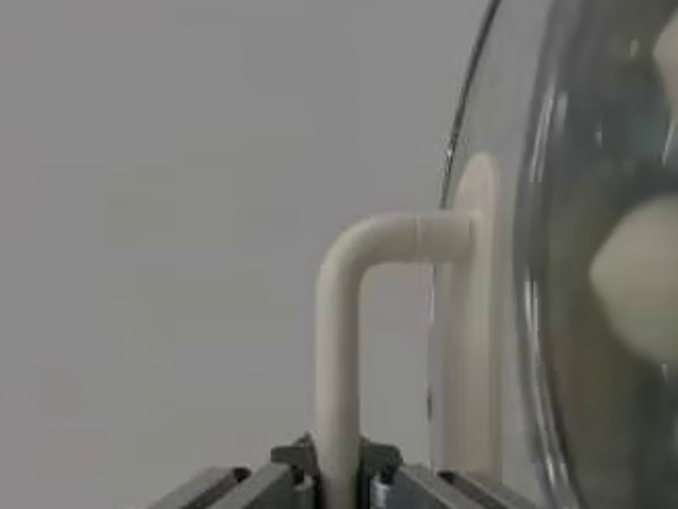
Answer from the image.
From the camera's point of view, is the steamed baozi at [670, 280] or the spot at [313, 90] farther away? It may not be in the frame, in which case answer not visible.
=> the spot at [313, 90]
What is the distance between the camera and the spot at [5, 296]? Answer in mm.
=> 486 millimetres
